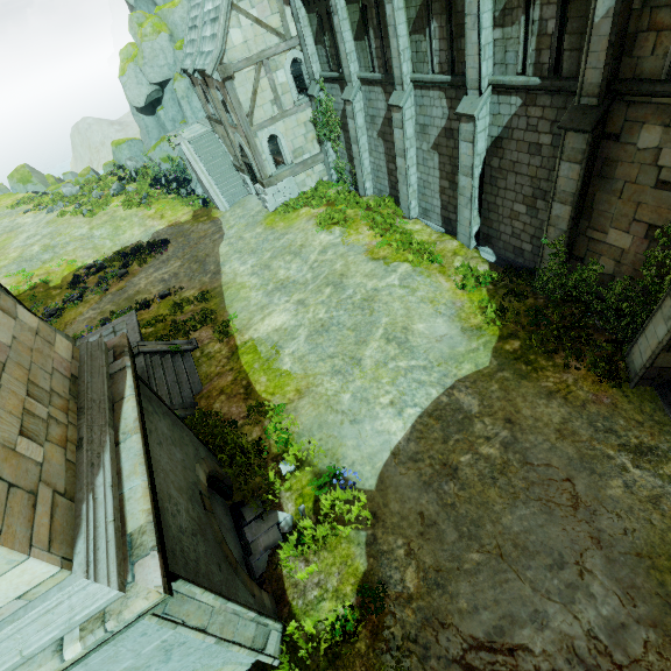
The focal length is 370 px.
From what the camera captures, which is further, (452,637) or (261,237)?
(261,237)

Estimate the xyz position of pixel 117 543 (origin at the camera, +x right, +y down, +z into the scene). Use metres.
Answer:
(-2.59, 2.45, 4.42)

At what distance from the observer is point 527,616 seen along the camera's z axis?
7283 millimetres

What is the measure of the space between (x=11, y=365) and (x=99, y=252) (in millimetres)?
24227

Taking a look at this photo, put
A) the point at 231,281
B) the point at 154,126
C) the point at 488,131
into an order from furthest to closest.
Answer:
1. the point at 154,126
2. the point at 231,281
3. the point at 488,131

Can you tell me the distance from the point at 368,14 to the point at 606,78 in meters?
9.80

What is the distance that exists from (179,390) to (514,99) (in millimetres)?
14037

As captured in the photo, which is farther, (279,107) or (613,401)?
(279,107)

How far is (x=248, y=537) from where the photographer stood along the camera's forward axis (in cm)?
951

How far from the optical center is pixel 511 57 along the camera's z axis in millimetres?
10262

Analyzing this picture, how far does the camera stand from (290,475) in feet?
33.2

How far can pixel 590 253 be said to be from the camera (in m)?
11.2

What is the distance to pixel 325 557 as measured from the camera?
8.46 metres

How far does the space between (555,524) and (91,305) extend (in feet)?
73.7

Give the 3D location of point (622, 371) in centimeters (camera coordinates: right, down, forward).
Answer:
(747, 90, 1007)

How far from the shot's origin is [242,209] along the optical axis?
23828mm

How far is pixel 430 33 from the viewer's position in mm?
12143

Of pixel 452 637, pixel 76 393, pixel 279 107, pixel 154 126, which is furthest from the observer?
pixel 154 126

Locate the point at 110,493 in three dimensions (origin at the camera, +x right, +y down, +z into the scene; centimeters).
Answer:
(-292, 203, 479)

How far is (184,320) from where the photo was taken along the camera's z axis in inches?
645

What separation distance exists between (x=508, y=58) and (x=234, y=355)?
12630 millimetres

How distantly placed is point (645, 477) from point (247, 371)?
10917 millimetres

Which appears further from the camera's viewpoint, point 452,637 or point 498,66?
point 498,66
